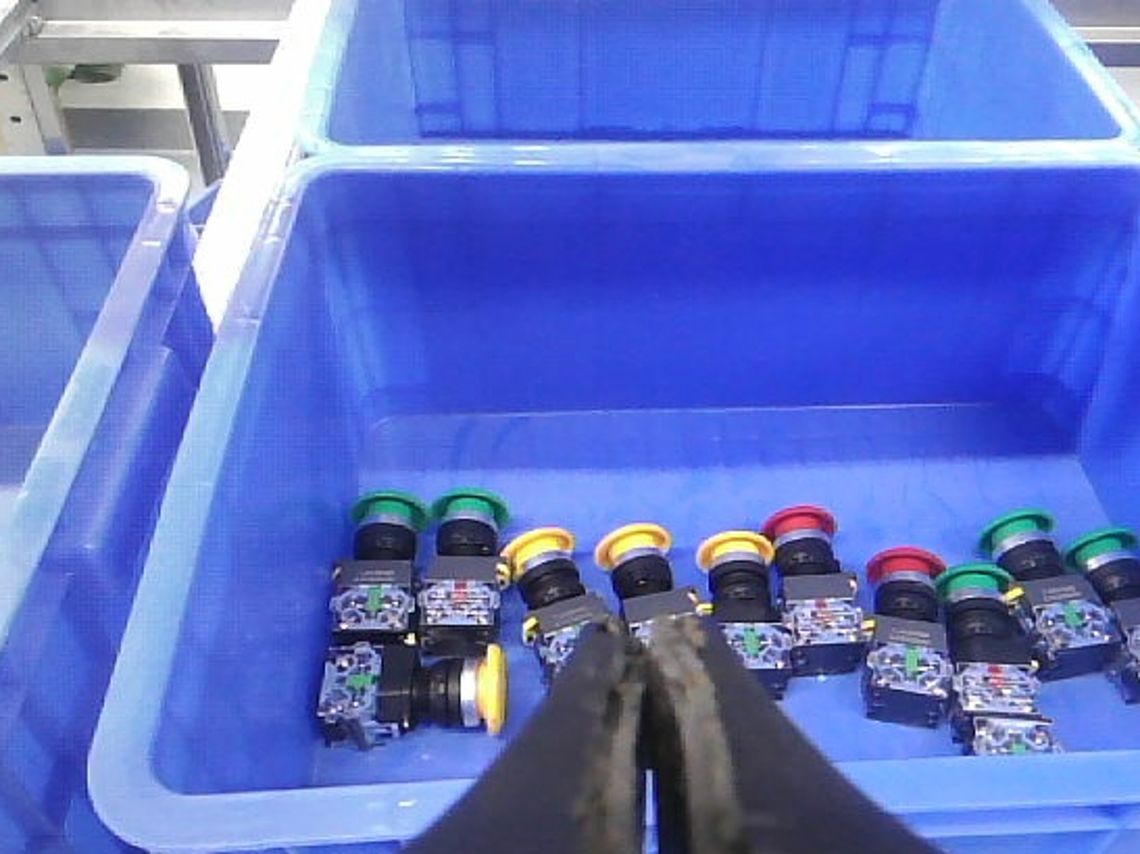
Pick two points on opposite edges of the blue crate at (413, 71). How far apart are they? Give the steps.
True size ≈ 42.5 cm
Edges: (313, 76), (1103, 70)
Apparent size = sqrt((1103 - 313)^2 + (76 - 70)^2) = 790 px
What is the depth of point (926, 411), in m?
0.599
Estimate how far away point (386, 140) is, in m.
0.649
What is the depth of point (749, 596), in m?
0.473
